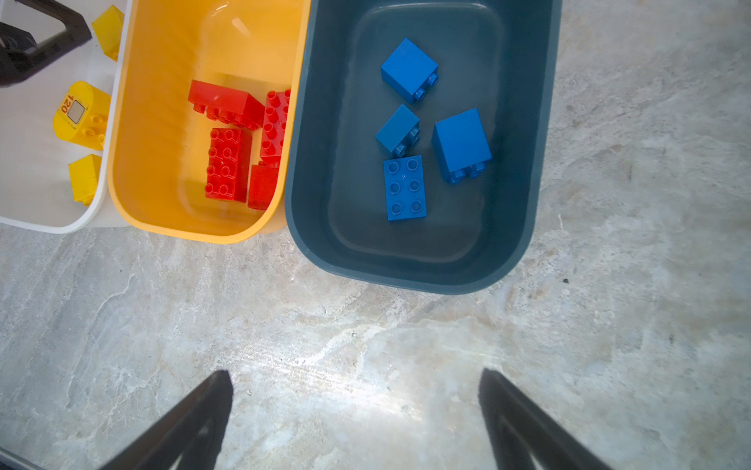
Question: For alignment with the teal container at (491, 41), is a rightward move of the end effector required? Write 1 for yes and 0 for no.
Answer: 1

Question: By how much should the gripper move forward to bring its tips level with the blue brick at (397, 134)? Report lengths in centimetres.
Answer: 15.8 centimetres

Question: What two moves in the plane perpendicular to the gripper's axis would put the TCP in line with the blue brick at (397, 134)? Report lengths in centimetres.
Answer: 3.4 centimetres to the right, 6.0 centimetres up

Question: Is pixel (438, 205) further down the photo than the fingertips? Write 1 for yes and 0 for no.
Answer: 0

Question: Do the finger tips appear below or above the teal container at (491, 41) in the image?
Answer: below

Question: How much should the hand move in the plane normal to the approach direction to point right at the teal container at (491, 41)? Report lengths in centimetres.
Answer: 11.8 centimetres to the right, 12.4 centimetres up

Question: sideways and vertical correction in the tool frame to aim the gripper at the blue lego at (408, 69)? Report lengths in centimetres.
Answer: 4.7 centimetres to the right, 10.4 centimetres up

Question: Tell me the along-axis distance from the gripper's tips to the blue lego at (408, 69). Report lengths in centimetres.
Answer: 19.9 centimetres

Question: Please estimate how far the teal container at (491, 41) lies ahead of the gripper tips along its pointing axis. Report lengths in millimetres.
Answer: 208 millimetres

